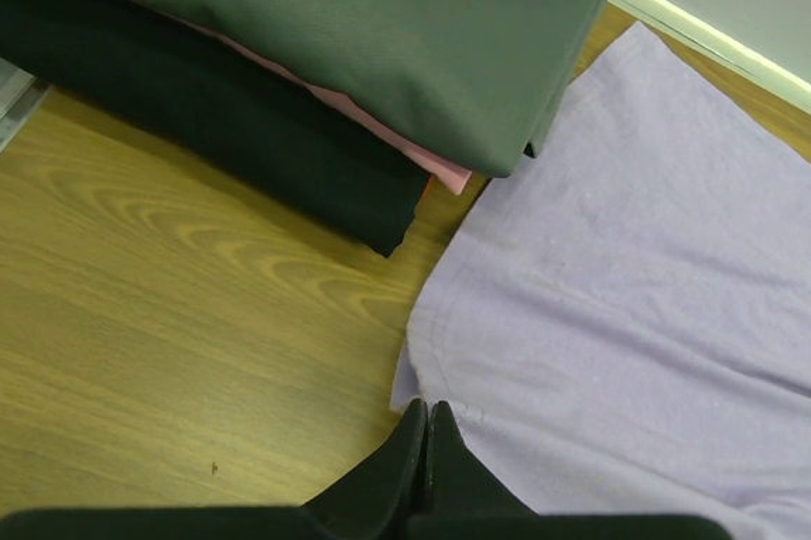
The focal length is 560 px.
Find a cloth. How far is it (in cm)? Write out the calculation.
Location: (174, 82)
Opposite edges: (186, 144), (234, 53)
Apparent size = √((234 - 186)² + (144 - 53)²) = 103 px
Real size ≈ 4.9 cm
Distance = focal length · real size / apparent size = 560 · 4.9 / 103 = 26.6 cm
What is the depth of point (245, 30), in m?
0.228
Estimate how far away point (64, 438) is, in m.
0.244
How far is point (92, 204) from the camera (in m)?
0.277
